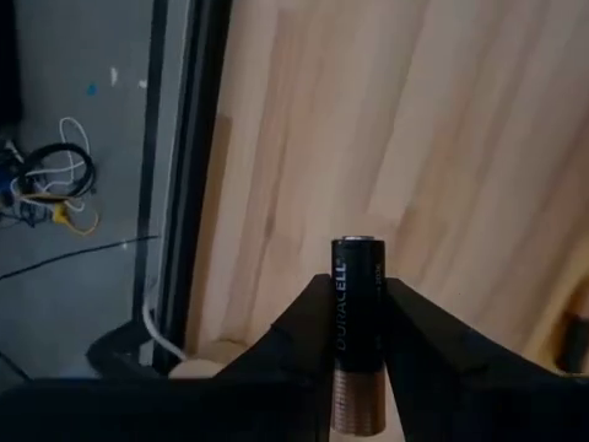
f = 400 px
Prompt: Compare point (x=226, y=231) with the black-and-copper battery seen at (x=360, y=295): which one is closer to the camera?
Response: The black-and-copper battery seen at (x=360, y=295).

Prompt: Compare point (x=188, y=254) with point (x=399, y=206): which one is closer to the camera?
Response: Point (x=399, y=206).

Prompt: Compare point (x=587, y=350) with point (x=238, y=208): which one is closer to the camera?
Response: Point (x=587, y=350).

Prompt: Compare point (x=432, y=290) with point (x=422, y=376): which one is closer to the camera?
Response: Point (x=422, y=376).

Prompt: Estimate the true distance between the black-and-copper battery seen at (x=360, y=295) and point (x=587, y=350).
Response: 176 mm.

